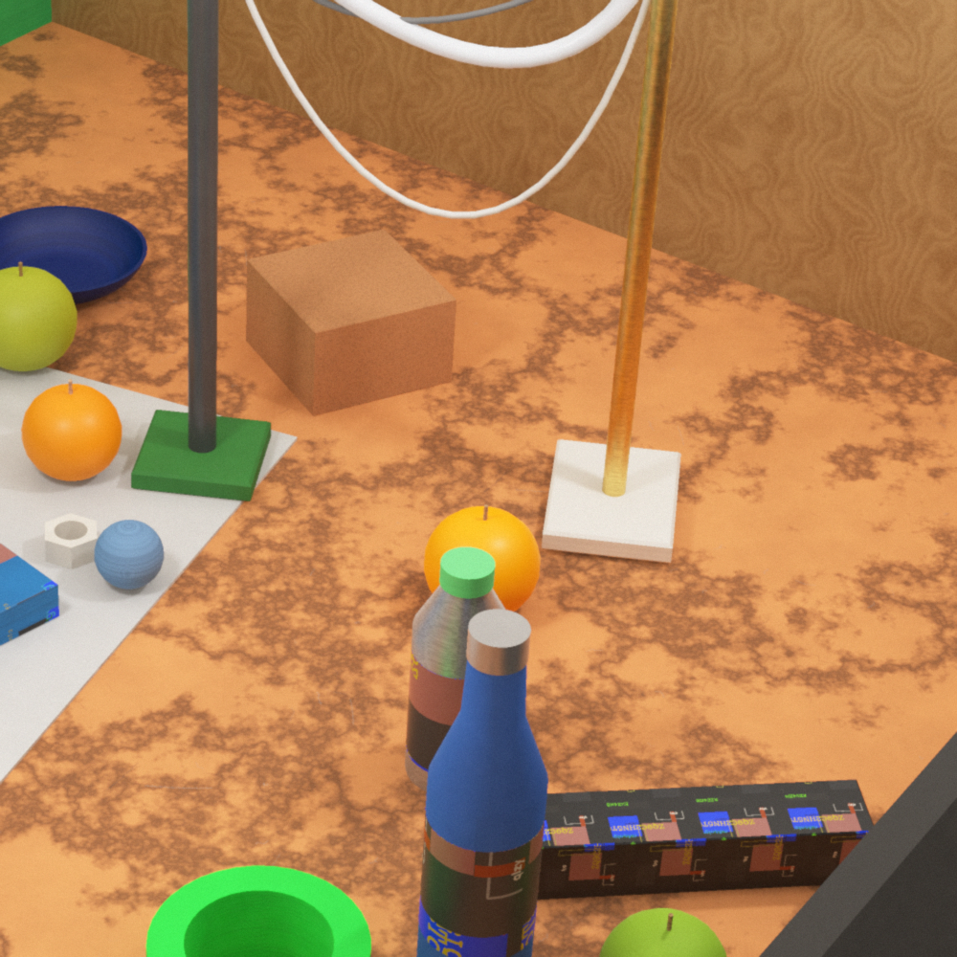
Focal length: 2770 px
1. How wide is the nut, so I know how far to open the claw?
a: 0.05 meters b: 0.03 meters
b
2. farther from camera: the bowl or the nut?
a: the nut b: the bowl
b
